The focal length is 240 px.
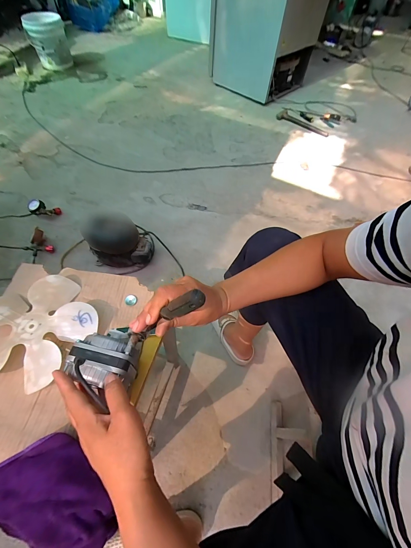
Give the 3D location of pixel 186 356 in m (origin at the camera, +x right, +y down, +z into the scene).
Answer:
(-0.065, 0.277, 0.826)

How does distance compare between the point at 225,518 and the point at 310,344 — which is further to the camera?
the point at 225,518

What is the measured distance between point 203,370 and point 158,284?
0.369 metres

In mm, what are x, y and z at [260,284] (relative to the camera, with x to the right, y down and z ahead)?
(88, 17, 390)

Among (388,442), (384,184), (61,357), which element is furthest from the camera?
(384,184)

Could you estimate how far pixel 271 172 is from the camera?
4.407ft

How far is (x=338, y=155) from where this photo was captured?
1.438 meters

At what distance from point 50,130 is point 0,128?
0.864ft

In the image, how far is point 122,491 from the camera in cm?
22.7

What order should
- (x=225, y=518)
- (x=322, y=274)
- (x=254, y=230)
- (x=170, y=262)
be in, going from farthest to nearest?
(x=254, y=230)
(x=170, y=262)
(x=225, y=518)
(x=322, y=274)

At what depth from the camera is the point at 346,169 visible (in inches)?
53.65

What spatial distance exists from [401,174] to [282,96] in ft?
3.179

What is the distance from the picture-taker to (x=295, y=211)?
120.8 cm

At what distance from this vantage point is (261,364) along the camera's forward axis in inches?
32.73

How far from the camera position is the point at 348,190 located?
1.272 m

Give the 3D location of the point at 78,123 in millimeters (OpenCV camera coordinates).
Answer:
(-748, -887, 1442)

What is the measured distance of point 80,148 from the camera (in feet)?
4.368

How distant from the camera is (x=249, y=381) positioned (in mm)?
801

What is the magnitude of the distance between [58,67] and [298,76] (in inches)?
66.85

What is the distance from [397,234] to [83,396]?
1.306 feet

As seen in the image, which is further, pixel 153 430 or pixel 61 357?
pixel 153 430

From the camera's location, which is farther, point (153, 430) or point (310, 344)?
point (153, 430)

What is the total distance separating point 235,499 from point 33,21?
250.0 cm
